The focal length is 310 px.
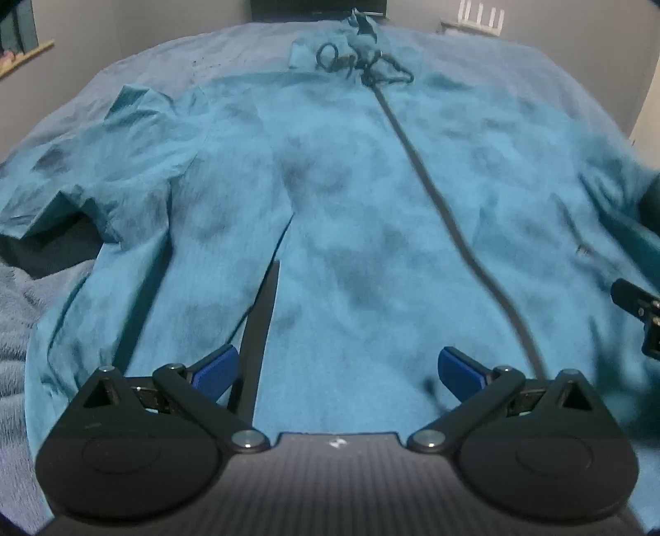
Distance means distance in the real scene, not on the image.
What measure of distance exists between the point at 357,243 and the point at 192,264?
13.6 centimetres

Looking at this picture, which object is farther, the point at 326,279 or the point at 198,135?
the point at 198,135

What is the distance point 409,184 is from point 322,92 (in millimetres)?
240

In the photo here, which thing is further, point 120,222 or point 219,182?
point 219,182

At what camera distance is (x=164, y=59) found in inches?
24.86

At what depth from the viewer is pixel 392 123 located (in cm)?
37.9

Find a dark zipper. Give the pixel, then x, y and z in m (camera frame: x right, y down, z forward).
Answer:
(425, 176), at (0.098, -0.106, 0.308)

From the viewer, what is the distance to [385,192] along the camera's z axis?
28.9 cm

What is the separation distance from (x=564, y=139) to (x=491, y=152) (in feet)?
0.481

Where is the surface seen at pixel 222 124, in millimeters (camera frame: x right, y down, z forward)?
(-133, -178, 315)

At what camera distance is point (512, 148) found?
0.341m

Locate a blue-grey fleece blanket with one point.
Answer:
(17,322)

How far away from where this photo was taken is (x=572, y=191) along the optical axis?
29.0 centimetres

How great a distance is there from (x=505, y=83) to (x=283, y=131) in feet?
1.990

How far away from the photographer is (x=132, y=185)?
21.7 centimetres

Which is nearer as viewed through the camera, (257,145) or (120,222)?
(120,222)

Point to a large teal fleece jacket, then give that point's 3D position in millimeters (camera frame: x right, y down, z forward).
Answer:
(351, 198), at (16, -71, 277)

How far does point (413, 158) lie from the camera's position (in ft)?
1.065

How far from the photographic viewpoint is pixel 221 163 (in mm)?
274

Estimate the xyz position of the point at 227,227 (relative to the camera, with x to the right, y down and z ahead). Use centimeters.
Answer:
(-8.9, -3.9, 24.2)
